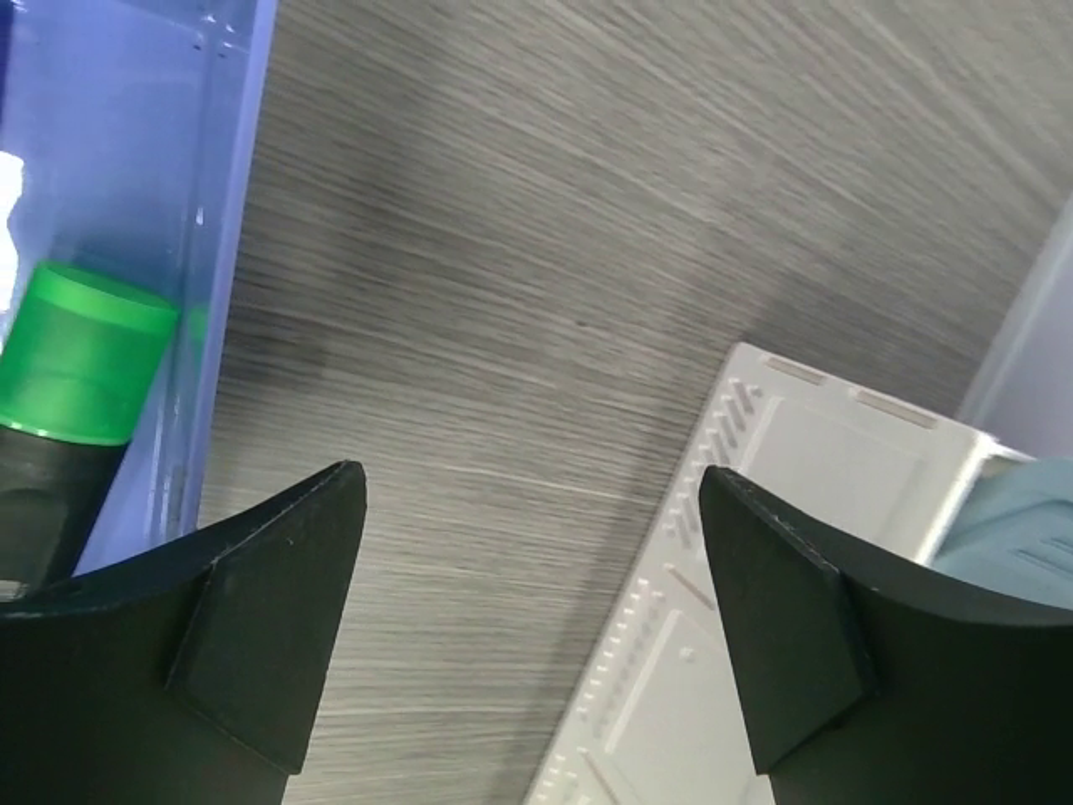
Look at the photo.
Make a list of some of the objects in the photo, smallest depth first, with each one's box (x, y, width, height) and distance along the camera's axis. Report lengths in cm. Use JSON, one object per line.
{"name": "light blue plastic object", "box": [0, 0, 277, 572], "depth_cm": 13.6}
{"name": "light blue plastic object", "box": [932, 460, 141, 149], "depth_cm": 15.4}

